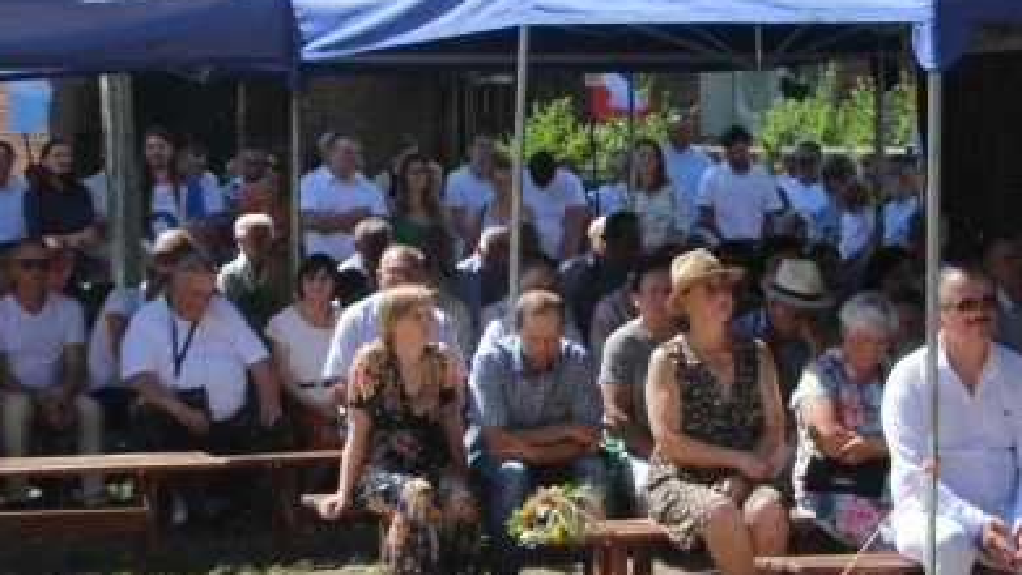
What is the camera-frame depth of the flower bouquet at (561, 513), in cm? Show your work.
Edge pixels: (507, 522), (605, 516)
Actual size parallel to the image plane ~ 35.7 cm
Size in pixels = sqrt((605 - 507)**2 + (522 - 516)**2) = 98 px
Focal length ~ 2710 px
Distance from the camera = focal length * actual size / size in pixels = 2710 * 35.7 / 98 = 987.2 cm
